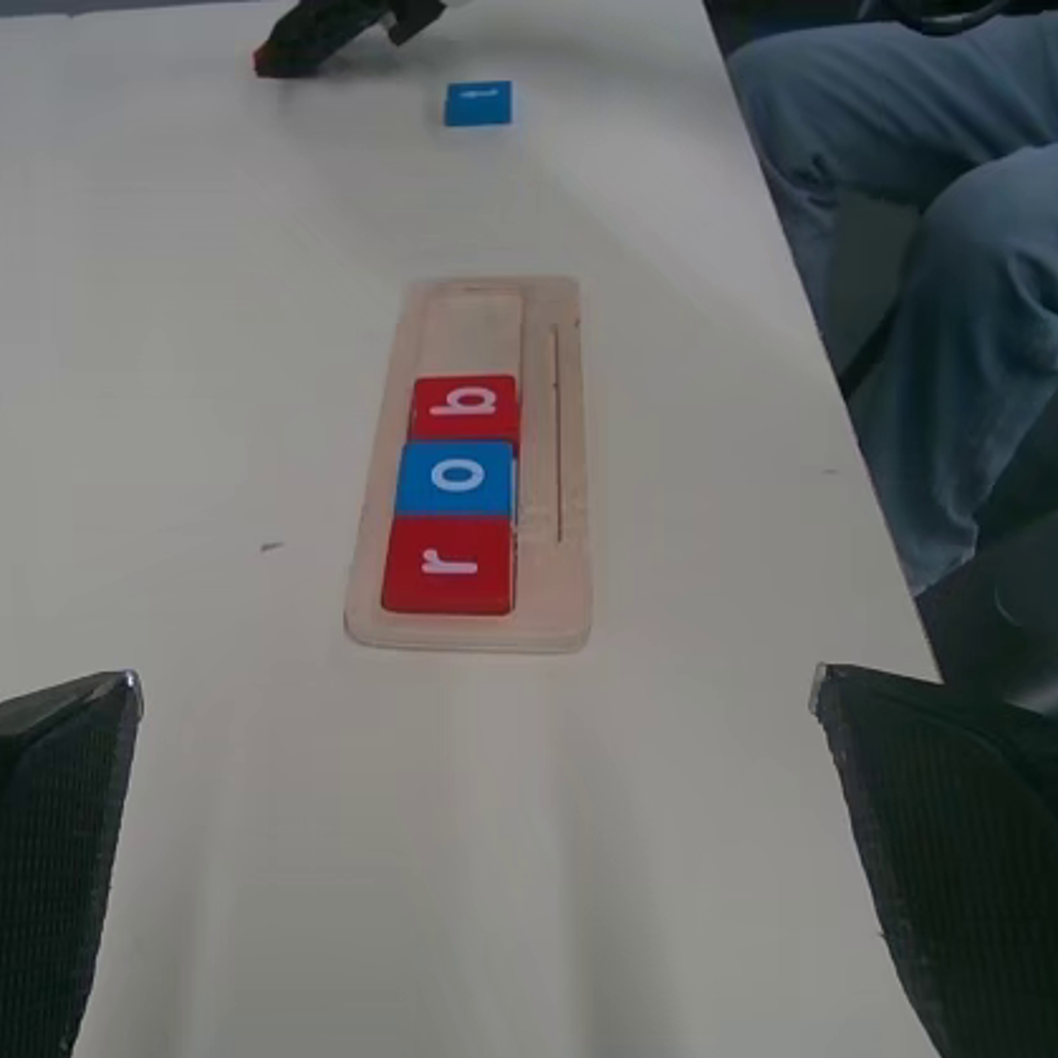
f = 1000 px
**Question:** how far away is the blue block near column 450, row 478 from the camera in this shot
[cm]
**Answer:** Approx. 26.6 cm

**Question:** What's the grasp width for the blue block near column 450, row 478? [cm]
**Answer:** Approx. 3.0 cm

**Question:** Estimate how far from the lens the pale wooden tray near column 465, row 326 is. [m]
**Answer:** Approx. 0.323 m

